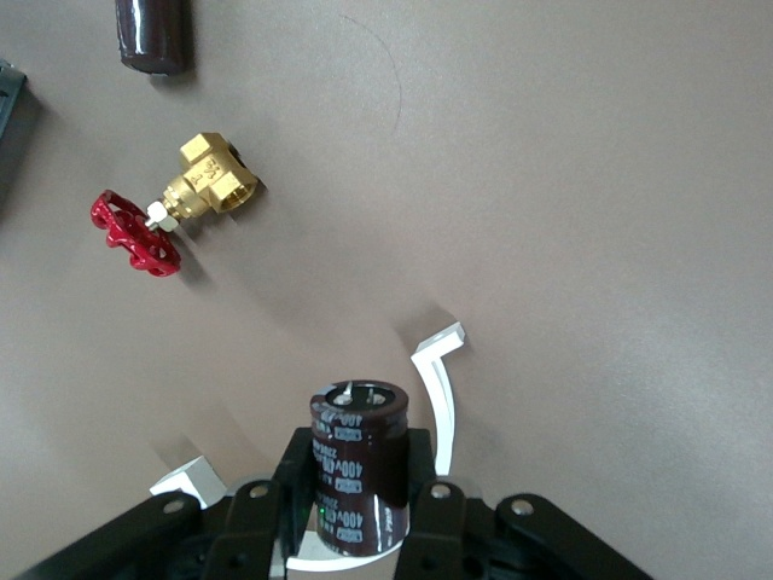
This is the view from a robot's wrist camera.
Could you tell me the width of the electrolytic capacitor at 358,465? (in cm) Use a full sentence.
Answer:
Measured across, the electrolytic capacitor at 358,465 comes to 2.7 centimetres.
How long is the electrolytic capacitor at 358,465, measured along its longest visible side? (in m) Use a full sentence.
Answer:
The span of the electrolytic capacitor at 358,465 along its longest direction is 0.051 metres.
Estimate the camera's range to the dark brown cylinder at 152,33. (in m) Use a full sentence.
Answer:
Seen from the camera, the dark brown cylinder at 152,33 lies at a depth of 0.228 metres.
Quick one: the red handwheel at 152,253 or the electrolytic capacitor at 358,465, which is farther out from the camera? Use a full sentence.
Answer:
Of the electrolytic capacitor at 358,465 and the red handwheel at 152,253, the more remote from the camera is the red handwheel.
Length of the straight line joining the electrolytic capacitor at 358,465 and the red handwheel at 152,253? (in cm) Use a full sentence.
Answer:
The real-world distance between the electrolytic capacitor at 358,465 and the red handwheel at 152,253 is approximately 16.3 centimetres.
